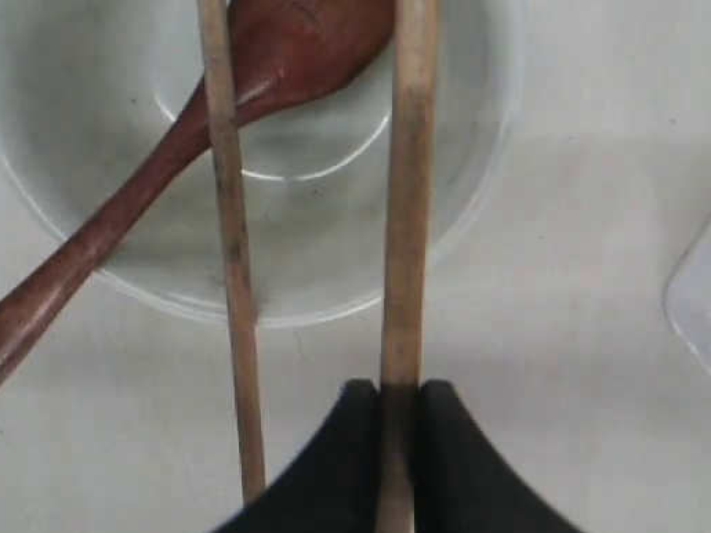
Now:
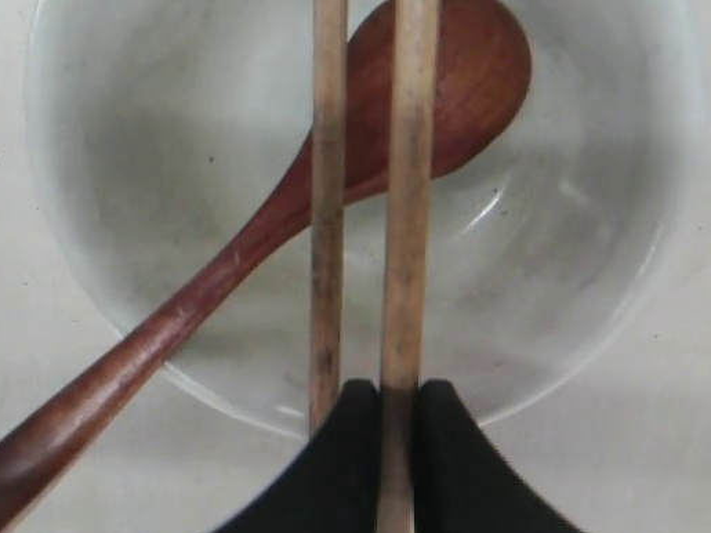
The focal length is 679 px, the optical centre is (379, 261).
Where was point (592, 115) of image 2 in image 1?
[453, 35]
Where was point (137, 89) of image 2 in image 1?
[58, 36]
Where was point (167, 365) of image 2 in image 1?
[100, 269]
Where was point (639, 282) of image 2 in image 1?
[489, 168]
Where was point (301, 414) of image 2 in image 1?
[222, 306]
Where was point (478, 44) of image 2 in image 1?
out of view
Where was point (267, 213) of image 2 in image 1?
[176, 133]
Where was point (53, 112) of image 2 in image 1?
out of view
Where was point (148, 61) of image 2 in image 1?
[66, 11]
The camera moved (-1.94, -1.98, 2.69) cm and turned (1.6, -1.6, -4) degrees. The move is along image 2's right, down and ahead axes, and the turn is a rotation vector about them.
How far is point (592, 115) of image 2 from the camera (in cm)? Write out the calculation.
Match in image 1: (453, 35)
Lens distortion: small
Without the rotation = (453, 35) rotated by (-1.6, 1.6, 4) degrees = (486, 61)
Shift in x = 486 - 592 = -106 px
Pixels from centre = 486 - 379 = 107 px
Depth = (focal length * move right - pixels from centre * move ahead) / shift = (679 * (-1.94) - 107 * 2.69) / (-106) = (-1317.26 - 287.83) / (-106) = -1605.09 / (-106) = 15.1 cm
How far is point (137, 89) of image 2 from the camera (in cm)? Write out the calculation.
Match in image 1: (58, 36)
Lens distortion: small
Without the rotation = (58, 36) rotated by (-1.6, 1.6, 4) degrees = (99, 39)
Shift in y = 39 - 89 = -50 px
Pixels from centre = 39 - 261 = -222 px
Depth = (focal length * move down - pixels from centre * move ahead) / shift = (679 * (-1.98) - (-222) * 2.69) / (-50) = (-1344.42 - (-597.18)) / (-50) = -747.24 / (-50) = 14.9 cm
